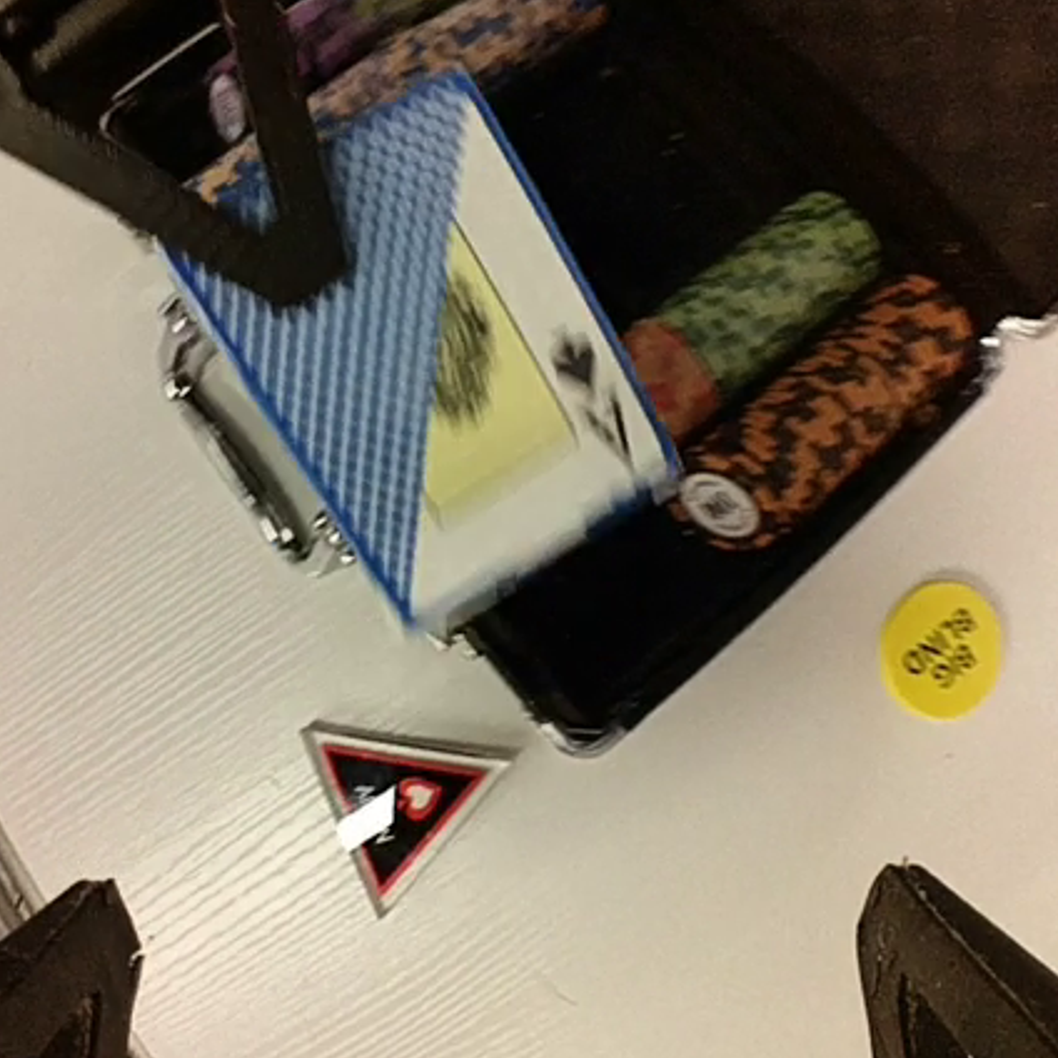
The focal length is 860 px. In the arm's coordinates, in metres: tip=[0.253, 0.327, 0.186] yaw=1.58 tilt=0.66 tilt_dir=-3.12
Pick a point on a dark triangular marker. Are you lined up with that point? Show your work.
Dark triangular marker: at (402, 794)
Going straight down, the gripper lands at: (499, 771)
Error right in the picture ≈ -0.032 m
Error up in the picture ≈ -0.008 m
Picture right, in the arm's axes = (cos(yaw), sin(yaw)) = (cos(1.58), sin(1.58)) = (-0.009, 1.000)
Picture up, in the arm's axes = (-sin(yaw), cos(yaw)) = (-1.000, -0.009)
Move = error right · picture right + error up · picture up = -0.032 · (-0.009, 1.000) + (-0.008) · (-1.000, -0.009) = (0.008, -0.032) m
Goal = tip + move = (0.253, 0.327) + (0.008, -0.032) = (0.261, 0.295) m
Length of the move = √(0.008² + (-0.032)²) = 0.033 m
Lined up (within 0.02 m)? 0.033 ≥ 0.02, so no
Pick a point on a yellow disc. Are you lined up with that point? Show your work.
Yellow disc: at (941, 632)
Going straight down, the gripper lands at: (499, 771)
Error right in the picture ≈ 0.160 m
Error up in the picture ≈ 0.039 m
Picture right, in the arm's axes = (cos(yaw), sin(yaw)) = (cos(1.58), sin(1.58)) = (-0.009, 1.000)
Picture up, in the arm's axes = (-sin(yaw), cos(yaw)) = (-1.000, -0.009)
Move = error right · picture right + error up · picture up = 0.160 · (-0.009, 1.000) + 0.039 · (-1.000, -0.009) = (-0.040, 0.160) m
Goal = tip + move = (0.253, 0.327) + (-0.040, 0.160) = (0.213, 0.487) m
Length of the move = √((-0.040)² + 0.160²) = 0.165 m
Lined up (within 0.02 m)? 0.165 ≥ 0.02, so no
